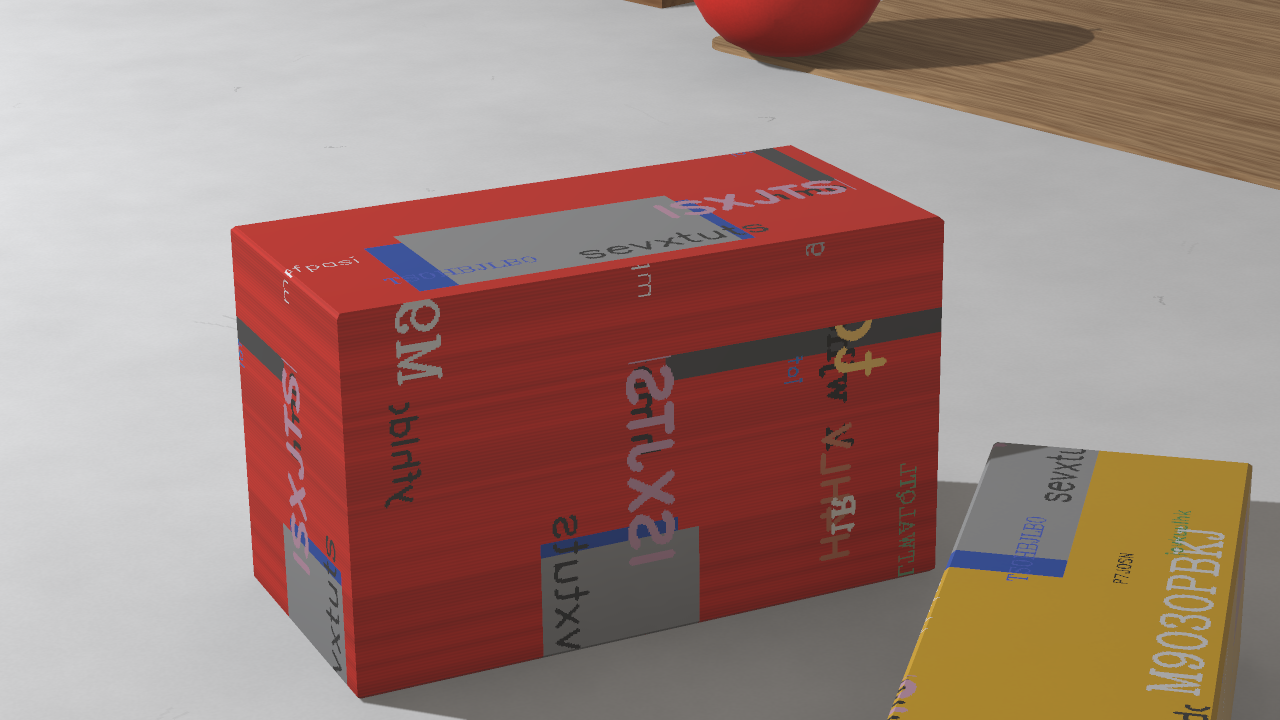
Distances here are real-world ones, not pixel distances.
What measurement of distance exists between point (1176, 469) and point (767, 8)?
45.0 cm

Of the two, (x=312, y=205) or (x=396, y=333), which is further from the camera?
(x=312, y=205)

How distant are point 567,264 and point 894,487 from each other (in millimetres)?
86

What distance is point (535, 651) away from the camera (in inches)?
19.86

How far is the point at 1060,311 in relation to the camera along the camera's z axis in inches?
27.19

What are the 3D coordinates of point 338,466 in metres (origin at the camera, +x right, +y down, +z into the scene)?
(-0.054, 0.019, 0.478)

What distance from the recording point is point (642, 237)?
506 millimetres

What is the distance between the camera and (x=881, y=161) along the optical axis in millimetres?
825

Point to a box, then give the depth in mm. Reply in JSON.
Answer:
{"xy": [586, 408], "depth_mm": 493}

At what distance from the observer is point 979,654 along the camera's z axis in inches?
16.43

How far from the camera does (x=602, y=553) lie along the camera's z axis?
19.86 inches

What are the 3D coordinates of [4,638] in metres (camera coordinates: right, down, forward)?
(-0.122, 0.054, 0.518)

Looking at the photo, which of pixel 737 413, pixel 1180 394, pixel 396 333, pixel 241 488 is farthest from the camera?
pixel 1180 394

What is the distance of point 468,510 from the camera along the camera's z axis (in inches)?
19.24

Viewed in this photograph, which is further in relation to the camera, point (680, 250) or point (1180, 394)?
point (1180, 394)

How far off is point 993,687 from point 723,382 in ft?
0.375

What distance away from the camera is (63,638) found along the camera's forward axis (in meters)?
0.517

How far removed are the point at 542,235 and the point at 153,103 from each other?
1.402 ft
